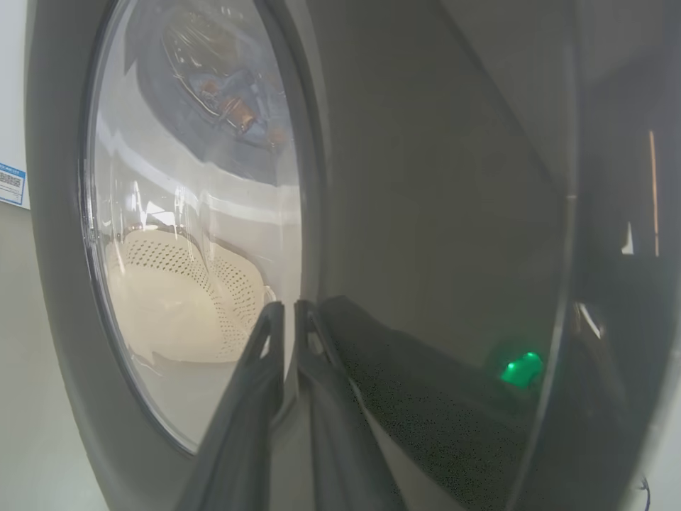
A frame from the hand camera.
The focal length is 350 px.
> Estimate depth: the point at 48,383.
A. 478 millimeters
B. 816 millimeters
A
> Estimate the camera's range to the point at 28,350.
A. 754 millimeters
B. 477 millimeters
B
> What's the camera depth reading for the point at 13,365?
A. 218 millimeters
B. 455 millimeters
B
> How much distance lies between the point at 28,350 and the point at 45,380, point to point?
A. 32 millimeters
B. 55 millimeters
B
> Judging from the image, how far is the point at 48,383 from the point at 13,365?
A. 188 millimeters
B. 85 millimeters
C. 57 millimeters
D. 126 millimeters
C
